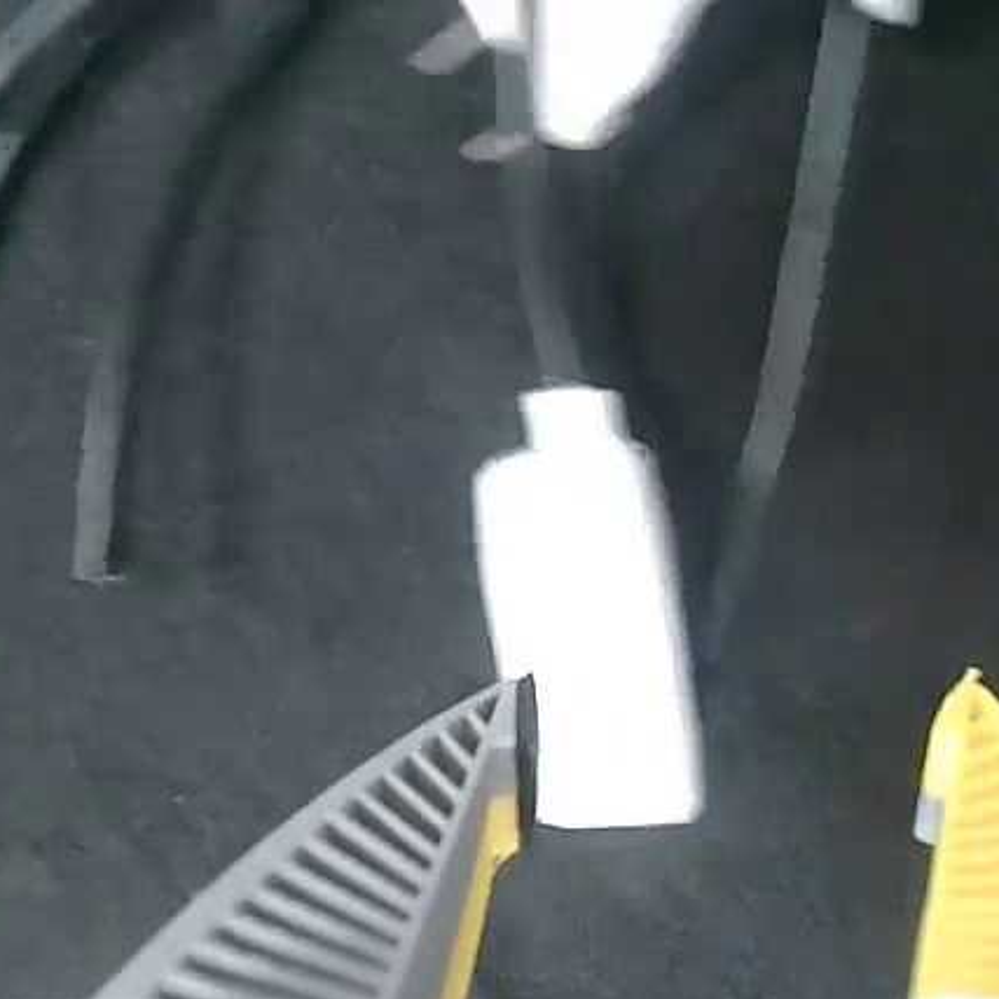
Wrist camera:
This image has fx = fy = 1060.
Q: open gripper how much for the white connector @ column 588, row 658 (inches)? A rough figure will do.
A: Best guess: 1 in.
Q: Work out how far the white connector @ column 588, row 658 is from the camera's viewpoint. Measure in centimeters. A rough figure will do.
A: About 13 cm from the camera.
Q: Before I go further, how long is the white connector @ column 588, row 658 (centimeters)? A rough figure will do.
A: Maybe 6 cm.
